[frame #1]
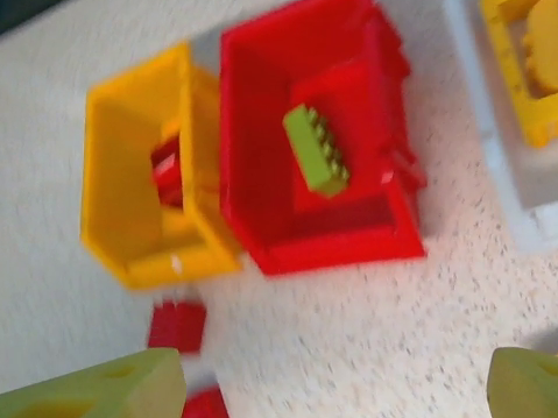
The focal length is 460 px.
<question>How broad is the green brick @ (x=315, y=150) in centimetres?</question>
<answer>2.9 centimeters.</answer>
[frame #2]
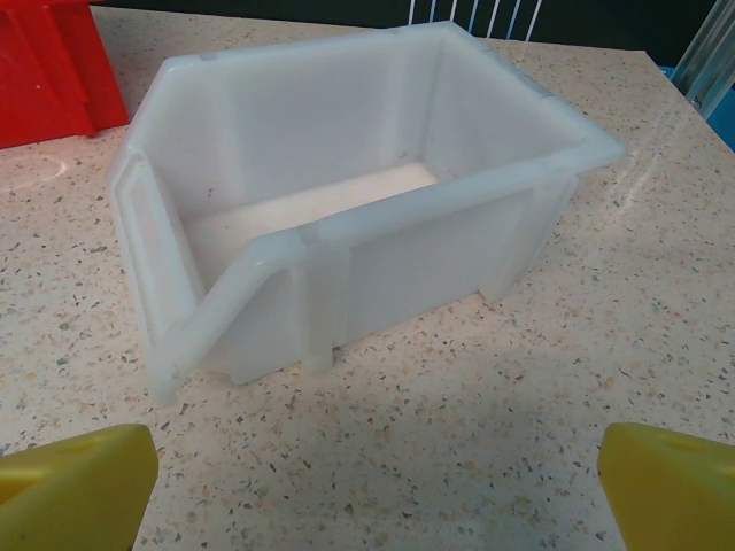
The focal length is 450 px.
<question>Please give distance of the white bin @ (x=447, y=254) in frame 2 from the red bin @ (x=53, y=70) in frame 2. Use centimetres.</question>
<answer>23.1 centimeters.</answer>
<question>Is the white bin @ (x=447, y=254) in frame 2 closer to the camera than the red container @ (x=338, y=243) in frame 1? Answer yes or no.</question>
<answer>Yes.</answer>
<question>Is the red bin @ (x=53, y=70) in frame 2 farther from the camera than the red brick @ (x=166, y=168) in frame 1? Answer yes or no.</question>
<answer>No.</answer>
